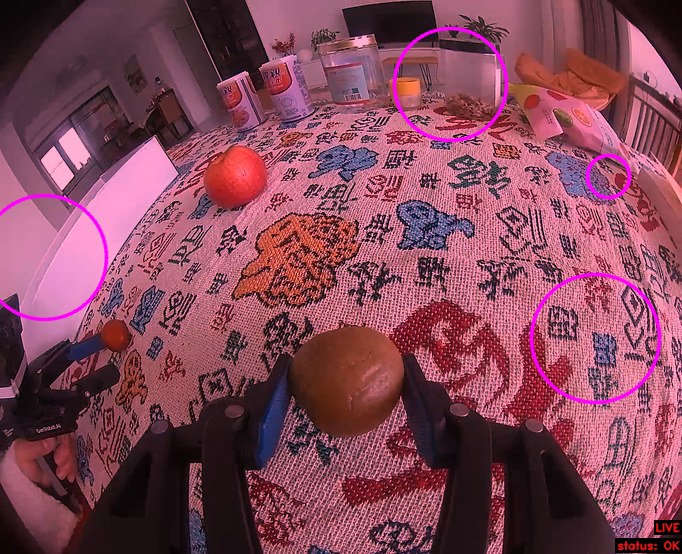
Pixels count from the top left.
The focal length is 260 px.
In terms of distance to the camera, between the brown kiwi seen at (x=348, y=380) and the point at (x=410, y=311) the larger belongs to the point at (x=410, y=311).
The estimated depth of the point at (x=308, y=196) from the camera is 8.9 in.
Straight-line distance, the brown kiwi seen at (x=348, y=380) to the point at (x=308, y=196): 7.3 in.
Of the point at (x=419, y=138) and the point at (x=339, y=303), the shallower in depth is the point at (x=339, y=303).
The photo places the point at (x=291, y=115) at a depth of 13.9 in.
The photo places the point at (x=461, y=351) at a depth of 5.0 in.
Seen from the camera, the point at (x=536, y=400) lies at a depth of 3.9 in.
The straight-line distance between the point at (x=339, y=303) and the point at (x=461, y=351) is 3.0 in.
